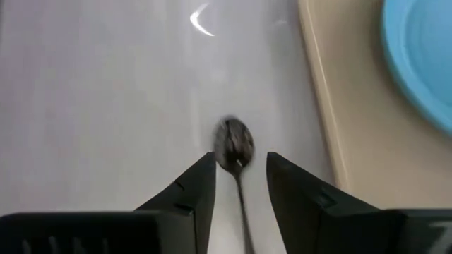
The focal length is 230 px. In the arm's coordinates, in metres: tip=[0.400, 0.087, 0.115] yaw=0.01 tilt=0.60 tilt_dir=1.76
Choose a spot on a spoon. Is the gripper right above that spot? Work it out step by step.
Spoon: pixel (234, 141)
Going straight down, the gripper lands at: (250, 173)
Gap right in the image ≈ -0.015 m
Gap up in the image ≈ 0.031 m
Image right, in the arm's axes = (cos(yaw), sin(yaw)) = (cos(0.01), sin(0.01)) = (1.000, 0.010)
Image up, in the arm's axes = (-sin(yaw), cos(yaw)) = (-0.010, 1.000)
Move = gap right × image right + gap up × image up = -0.015 × (1.000, 0.010) + 0.031 × (-0.010, 1.000) = (-0.015, 0.031) m
Target = tip + move = (0.400, 0.087) + (-0.015, 0.031) = (0.385, 0.118) m
Length of the move = √((-0.015)² + 0.031²) = 0.034 m
Lined up (within 0.02 m)? 0.034 ≥ 0.02, so no
